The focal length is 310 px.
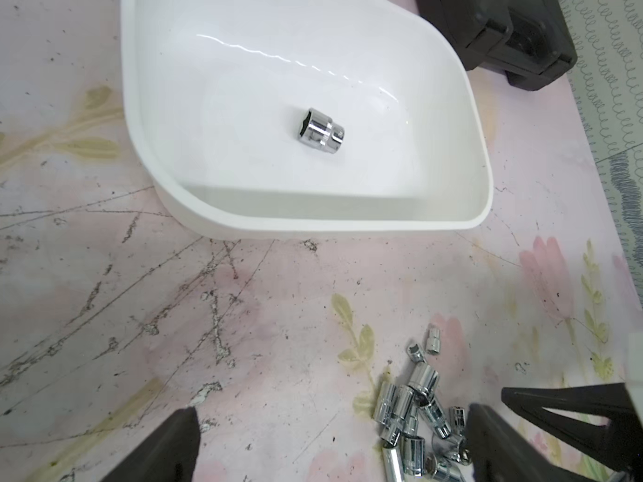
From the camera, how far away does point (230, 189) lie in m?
0.21

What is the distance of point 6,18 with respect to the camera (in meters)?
0.18

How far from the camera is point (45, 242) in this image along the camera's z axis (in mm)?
165

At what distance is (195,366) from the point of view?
18.0 cm

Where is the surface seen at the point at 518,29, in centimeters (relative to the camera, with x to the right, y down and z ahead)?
(24.1, -24.1, 37.8)

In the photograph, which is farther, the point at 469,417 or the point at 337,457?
the point at 337,457

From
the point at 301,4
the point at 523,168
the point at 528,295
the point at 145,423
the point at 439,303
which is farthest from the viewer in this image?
the point at 523,168

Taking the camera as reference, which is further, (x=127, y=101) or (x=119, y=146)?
(x=119, y=146)

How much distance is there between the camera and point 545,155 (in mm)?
456

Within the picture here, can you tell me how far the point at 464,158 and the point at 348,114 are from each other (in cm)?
10.8

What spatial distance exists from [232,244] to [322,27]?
6.72 inches

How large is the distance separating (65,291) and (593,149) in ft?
2.69

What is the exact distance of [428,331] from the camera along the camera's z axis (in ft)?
0.87

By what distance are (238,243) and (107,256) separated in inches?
2.79

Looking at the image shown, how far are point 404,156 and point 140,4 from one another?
22.2 cm

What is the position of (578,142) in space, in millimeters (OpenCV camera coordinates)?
(443, -159, 526)

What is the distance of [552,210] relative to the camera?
42.4 centimetres

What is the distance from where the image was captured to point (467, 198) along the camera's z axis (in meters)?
0.26

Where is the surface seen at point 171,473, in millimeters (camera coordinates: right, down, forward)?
(-39, 57, 81)

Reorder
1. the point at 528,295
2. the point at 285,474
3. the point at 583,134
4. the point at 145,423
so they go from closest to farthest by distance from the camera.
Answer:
1. the point at 145,423
2. the point at 285,474
3. the point at 528,295
4. the point at 583,134

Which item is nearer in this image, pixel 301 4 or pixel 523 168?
pixel 301 4

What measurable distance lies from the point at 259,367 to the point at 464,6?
0.38m

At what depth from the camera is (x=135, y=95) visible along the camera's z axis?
0.447 feet
